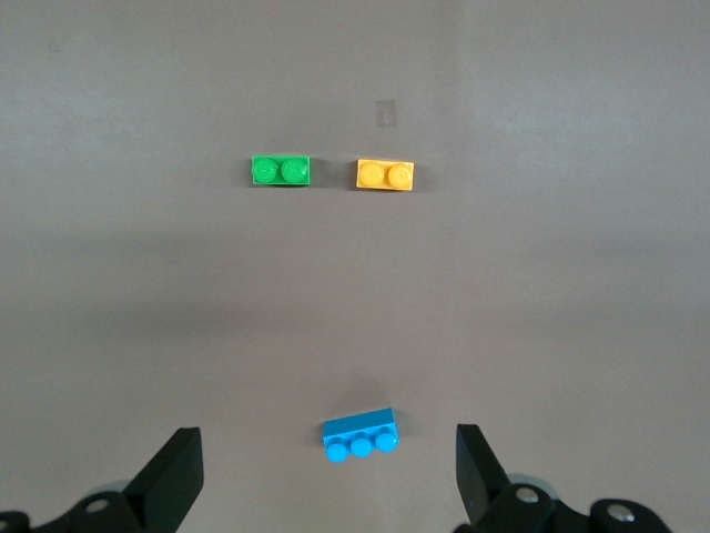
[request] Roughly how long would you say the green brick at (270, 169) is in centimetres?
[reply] Roughly 6.2 centimeters.
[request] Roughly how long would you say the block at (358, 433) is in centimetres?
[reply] Roughly 9.3 centimeters.
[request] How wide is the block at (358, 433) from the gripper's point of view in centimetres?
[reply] Roughly 5.4 centimeters.
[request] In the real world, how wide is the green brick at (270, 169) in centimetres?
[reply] Roughly 3.1 centimeters.
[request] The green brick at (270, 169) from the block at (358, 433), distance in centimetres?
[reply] Roughly 34.1 centimeters.
